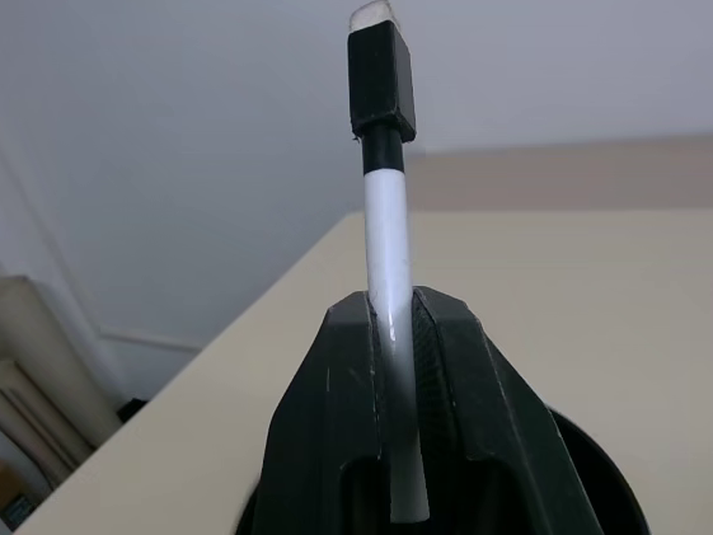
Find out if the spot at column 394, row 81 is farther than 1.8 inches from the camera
Yes
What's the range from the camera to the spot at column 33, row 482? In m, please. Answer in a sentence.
The camera sees the spot at column 33, row 482 at a depth of 0.991 metres.
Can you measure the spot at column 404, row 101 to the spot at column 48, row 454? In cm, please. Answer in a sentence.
As the crow flies, the spot at column 404, row 101 to the spot at column 48, row 454 is 124.4 centimetres.
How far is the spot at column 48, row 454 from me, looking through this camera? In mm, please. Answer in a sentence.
From the lens, the spot at column 48, row 454 is about 1059 millimetres away.
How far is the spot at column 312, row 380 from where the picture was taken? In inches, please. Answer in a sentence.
The estimated depth of the spot at column 312, row 380 from the camera is 2.7 inches.
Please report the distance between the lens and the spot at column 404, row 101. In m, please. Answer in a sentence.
From the lens, the spot at column 404, row 101 is about 0.112 metres away.
